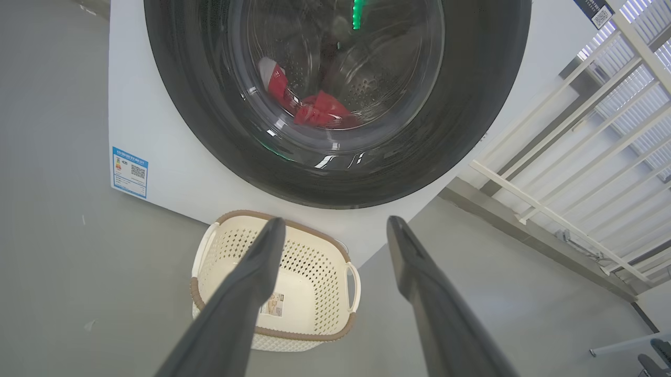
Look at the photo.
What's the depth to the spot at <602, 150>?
Around 134 centimetres.
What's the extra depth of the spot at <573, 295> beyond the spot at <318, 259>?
About 84 centimetres.
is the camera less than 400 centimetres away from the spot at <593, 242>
Yes.
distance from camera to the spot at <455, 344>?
It's about 6 centimetres away.
